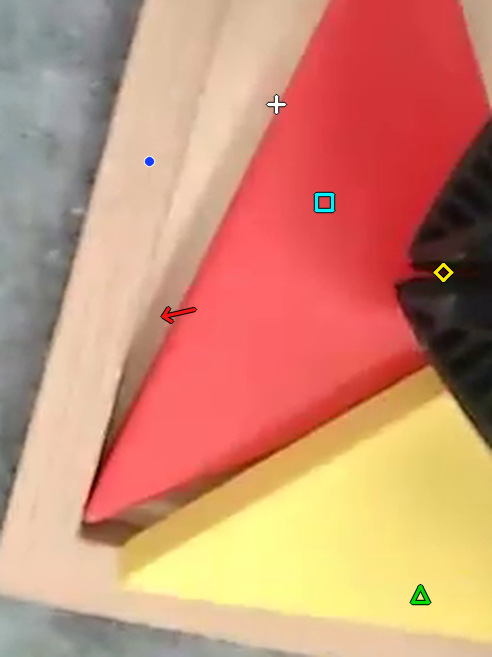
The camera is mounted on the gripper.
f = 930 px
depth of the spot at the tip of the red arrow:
12.7 centimetres.
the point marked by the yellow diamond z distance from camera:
12.2 centimetres.
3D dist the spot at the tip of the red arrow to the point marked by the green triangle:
4.9 centimetres.
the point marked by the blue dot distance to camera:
11.7 centimetres.
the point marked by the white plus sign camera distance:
12.3 centimetres.
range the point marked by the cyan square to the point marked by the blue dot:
2.3 centimetres.
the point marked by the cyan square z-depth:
12.1 centimetres.
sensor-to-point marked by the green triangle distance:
12.6 centimetres.
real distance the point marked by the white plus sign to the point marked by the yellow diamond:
3.2 centimetres.
